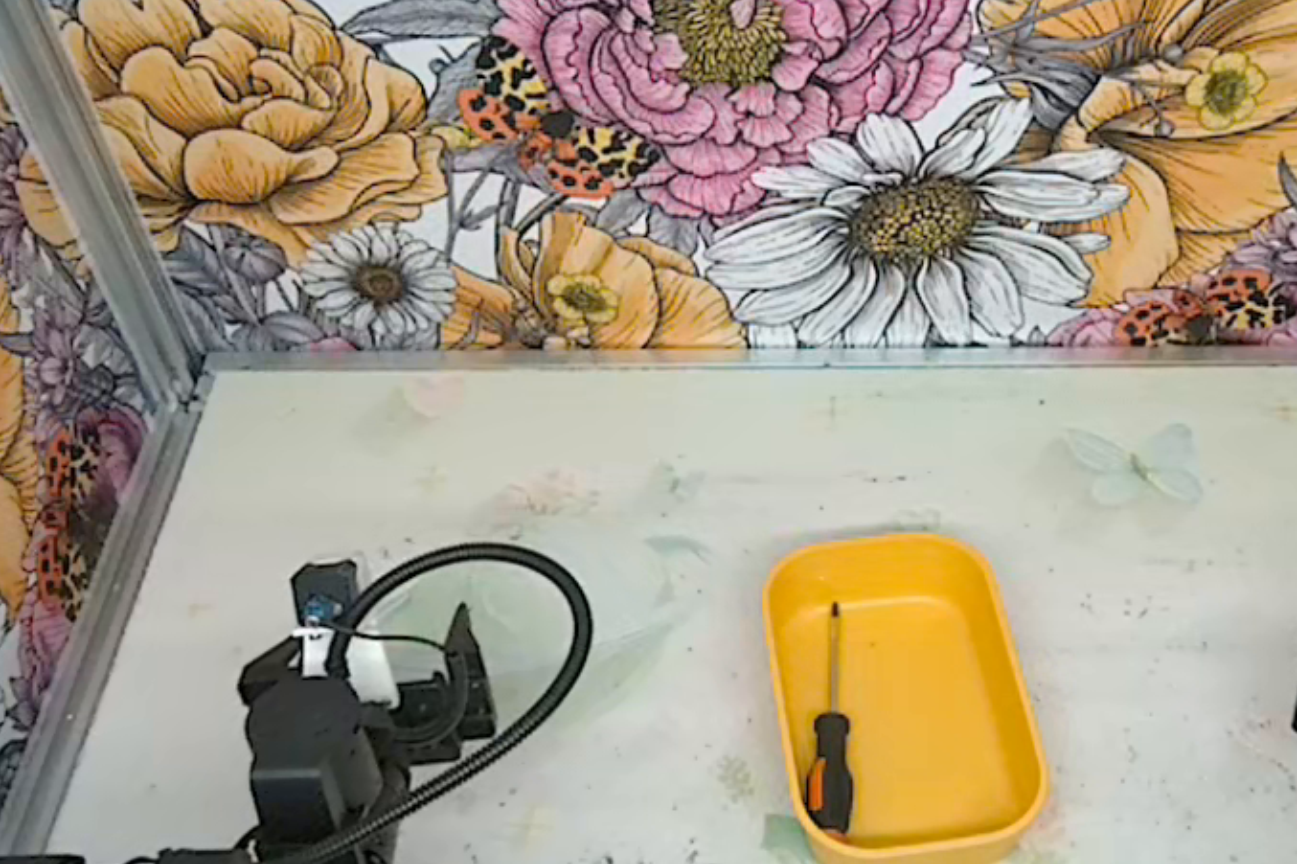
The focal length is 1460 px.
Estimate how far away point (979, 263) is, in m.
1.21
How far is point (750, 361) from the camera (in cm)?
128.7
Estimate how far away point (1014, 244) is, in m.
1.19
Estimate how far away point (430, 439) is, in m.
1.19
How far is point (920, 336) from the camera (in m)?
1.27
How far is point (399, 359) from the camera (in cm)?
128.5
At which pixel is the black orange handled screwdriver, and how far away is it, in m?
(830, 801), 0.948 m
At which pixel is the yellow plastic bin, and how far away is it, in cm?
(912, 640), 105.6 cm
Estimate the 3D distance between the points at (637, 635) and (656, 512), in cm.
11.2
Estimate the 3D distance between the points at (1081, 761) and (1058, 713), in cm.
3.9
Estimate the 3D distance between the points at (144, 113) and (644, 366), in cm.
43.0
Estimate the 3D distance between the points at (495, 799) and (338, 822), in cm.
25.2
